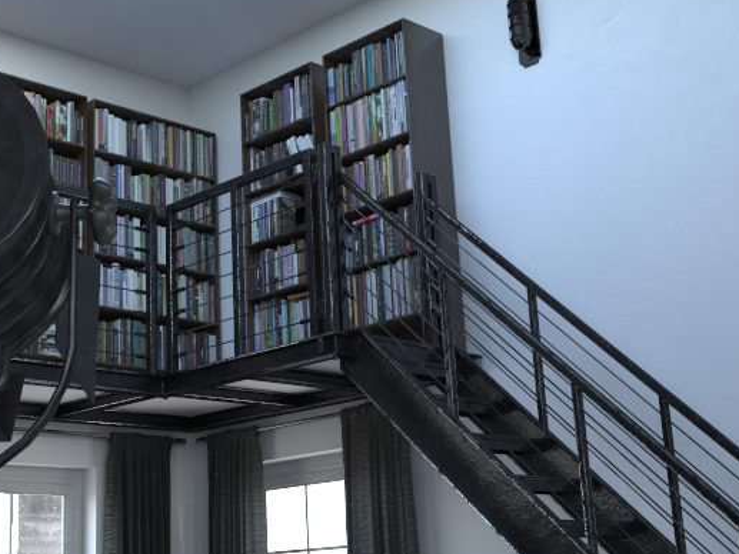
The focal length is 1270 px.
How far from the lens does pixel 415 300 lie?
5.77 m

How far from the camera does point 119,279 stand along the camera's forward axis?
6662 mm

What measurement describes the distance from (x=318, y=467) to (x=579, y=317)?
5.98 ft

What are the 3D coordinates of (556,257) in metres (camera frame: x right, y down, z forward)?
(0.82, -0.09, 5.59)

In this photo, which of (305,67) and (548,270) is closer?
(548,270)

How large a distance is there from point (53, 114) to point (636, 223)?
122 inches

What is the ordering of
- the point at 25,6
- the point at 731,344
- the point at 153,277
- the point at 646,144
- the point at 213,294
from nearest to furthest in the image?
the point at 731,344 → the point at 646,144 → the point at 153,277 → the point at 25,6 → the point at 213,294

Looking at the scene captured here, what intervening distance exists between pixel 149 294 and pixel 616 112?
7.53 ft

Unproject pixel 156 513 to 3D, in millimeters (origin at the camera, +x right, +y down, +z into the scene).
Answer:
(-1138, 1262, 6734)

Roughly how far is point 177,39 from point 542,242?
100 inches

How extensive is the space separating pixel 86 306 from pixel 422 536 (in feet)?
14.5

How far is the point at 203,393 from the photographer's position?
607 cm

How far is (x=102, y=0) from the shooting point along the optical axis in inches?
255

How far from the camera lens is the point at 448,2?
20.6ft

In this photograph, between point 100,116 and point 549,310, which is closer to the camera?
point 549,310

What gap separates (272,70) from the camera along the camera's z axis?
713cm

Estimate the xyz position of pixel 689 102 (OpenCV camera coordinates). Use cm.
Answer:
(131, -72, 525)

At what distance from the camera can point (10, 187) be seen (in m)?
1.30

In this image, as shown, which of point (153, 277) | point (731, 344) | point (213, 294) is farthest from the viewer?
point (213, 294)

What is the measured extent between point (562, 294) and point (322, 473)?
176cm

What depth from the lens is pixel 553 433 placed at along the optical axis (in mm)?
5470

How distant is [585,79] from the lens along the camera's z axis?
5.62m

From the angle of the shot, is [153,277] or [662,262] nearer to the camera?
[662,262]
